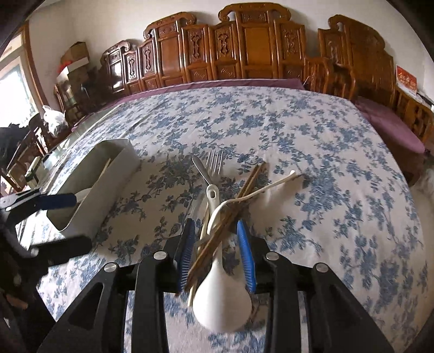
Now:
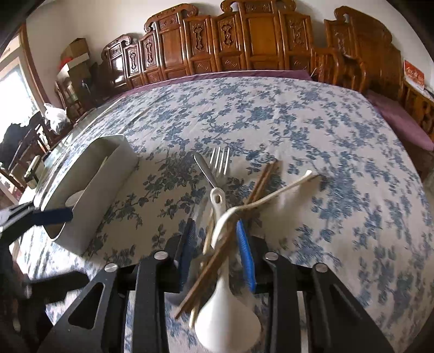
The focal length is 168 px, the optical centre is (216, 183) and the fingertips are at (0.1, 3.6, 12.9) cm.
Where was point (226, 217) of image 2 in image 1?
[219, 208]
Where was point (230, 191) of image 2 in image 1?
[223, 188]
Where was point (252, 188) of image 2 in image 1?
[242, 185]
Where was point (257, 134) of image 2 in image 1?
[248, 139]
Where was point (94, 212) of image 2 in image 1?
[100, 208]
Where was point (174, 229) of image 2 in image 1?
[174, 220]
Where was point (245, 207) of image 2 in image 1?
[236, 200]
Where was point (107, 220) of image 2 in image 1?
[112, 214]
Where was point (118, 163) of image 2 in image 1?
[123, 164]
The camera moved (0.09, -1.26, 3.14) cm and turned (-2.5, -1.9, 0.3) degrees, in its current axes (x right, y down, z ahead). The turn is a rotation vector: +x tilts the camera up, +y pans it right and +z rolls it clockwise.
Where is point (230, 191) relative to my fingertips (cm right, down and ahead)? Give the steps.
Same point in image 1: (223, 188)
Lens distortion: small
Without the rotation = (223, 188) rotated by (2.5, 1.9, -0.3) degrees = (229, 181)
Shift in y = 181 - 191 = -10 px
Pixels from centre = 181 - 183 = -2 px
Depth = (focal length * move down - pixels from centre * move ahead) / shift = (168 * (-1.26) - (-2) * 3.14) / (-10) = (-211.68 - (-6.28)) / (-10) = -205.4 / (-10) = 20.5 cm
Right of the camera = (x - centre x) * depth / focal length = (230 - 216) * 20.5 / 168 = 1.7 cm
Down from the camera = (y - centre y) * depth / focal length = (191 - 183) * 20.5 / 168 = 1.0 cm
From the fingertips = (right, down, depth) - fingertips = (1.7, 1.0, 20.5) - (0.1, 3.6, 12.9) = (1.6, -2.6, 7.6) cm
Between the fingers? no
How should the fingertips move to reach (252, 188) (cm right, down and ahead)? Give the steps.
Same point in image 1: (242, 185)
Lens distortion: small
Without the rotation = (242, 185) rotated by (2.5, 1.9, -0.3) degrees = (248, 178)
Shift in y = 178 - 188 = -10 px
Pixels from centre = 178 - 183 = -5 px
Depth = (focal length * move down - pixels from centre * move ahead) / shift = (168 * (-1.26) - (-5) * 3.14) / (-10) = (-211.68 - (-15.7)) / (-10) = -195.98 / (-10) = 19.6 cm
Right of the camera ≈ 4.4 cm
Down from the camera ≈ 0.6 cm
From the fingertips = (right, down, depth) - fingertips = (4.4, 0.6, 19.6) - (0.1, 3.6, 12.9) = (4.3, -3.0, 6.7) cm
Between the fingers? no
